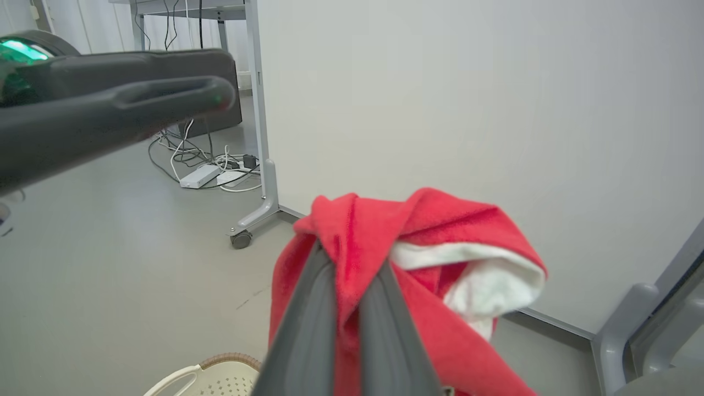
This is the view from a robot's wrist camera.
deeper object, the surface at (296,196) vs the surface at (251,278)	the surface at (296,196)
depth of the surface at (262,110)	81 centimetres
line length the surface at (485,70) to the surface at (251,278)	74 centimetres
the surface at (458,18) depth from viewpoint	46 centimetres
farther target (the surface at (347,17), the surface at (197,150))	the surface at (197,150)
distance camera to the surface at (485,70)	47 centimetres
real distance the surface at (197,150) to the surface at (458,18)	157 centimetres
